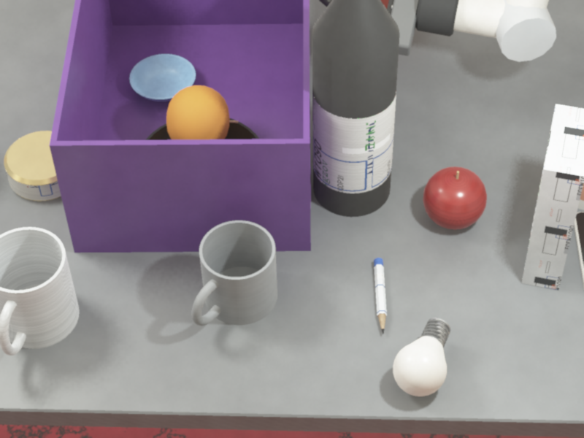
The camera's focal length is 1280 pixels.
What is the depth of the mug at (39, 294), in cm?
133.4
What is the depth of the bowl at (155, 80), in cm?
163.9
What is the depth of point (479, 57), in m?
1.597
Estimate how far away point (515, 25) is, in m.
1.376
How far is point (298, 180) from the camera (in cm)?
131.2
